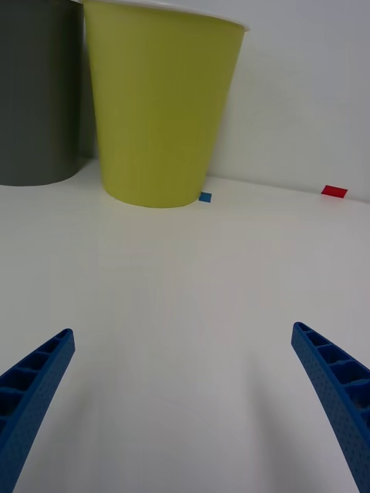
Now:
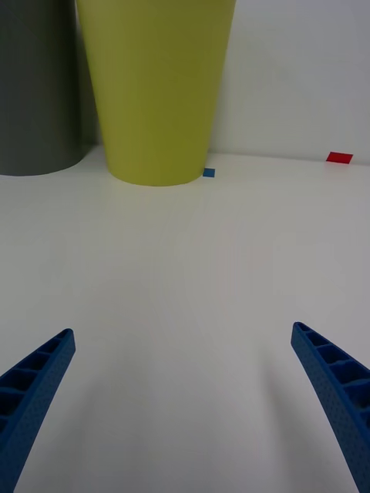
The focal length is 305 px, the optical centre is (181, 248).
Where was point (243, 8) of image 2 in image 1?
[249, 41]
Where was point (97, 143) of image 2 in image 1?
[93, 158]
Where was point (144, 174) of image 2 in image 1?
[140, 194]
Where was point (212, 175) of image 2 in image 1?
[208, 200]
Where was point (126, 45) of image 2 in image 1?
[132, 65]
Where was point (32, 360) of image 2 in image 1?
on the gripper
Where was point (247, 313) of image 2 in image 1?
[239, 352]
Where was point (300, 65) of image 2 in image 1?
[301, 99]
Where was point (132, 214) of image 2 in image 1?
[125, 235]
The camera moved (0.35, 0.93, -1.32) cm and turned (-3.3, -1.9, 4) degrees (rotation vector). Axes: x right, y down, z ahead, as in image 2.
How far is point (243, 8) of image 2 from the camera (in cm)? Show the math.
Match in image 1: (249, 41)
Lens distortion: too large to triangulate
Estimated depth ≈ 45.1 cm
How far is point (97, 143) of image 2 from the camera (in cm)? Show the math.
Match in image 1: (93, 158)
Lens distortion: small
With the camera's turn undone = (93, 158) rotated by (3.3, 1.9, -4) degrees = (96, 146)
Shift in y = 146 - 143 = 3 px, too small to triangulate
Estimated depth ≈ 58.8 cm
